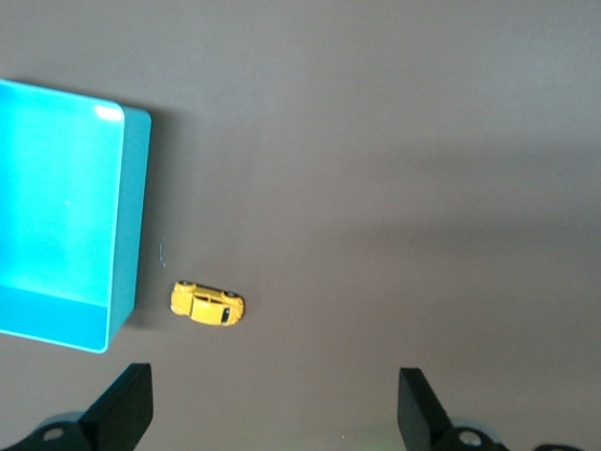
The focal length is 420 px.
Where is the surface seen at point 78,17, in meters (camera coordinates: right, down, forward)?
(-0.286, -0.268, 0.542)

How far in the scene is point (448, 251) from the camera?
1.933ft

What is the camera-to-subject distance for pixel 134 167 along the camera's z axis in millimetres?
533

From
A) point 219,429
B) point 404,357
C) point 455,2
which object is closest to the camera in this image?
point 455,2

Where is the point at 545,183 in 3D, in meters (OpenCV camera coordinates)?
(0.328, -0.057, 0.559)

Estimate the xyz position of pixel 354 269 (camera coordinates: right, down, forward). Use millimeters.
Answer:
(78, 64, 604)

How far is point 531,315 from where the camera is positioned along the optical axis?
606mm

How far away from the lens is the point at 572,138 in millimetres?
544

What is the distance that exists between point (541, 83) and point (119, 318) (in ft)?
2.104

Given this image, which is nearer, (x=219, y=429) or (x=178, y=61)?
(x=178, y=61)

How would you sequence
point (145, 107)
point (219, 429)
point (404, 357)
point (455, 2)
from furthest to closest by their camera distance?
point (219, 429), point (404, 357), point (145, 107), point (455, 2)

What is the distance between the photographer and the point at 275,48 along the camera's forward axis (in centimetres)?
53.8

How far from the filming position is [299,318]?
62.7cm

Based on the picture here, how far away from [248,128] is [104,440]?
1.599ft

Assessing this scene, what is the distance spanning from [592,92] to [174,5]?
1.774 feet

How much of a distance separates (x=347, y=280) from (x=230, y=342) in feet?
0.675

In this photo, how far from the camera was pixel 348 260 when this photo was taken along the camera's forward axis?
1.971ft

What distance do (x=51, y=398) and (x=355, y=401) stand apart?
19.78 inches

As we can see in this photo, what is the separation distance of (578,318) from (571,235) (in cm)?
13.0

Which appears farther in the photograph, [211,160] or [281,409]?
[281,409]

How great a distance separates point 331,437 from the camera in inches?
26.56

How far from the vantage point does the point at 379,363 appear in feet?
2.092

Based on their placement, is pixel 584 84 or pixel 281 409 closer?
pixel 584 84
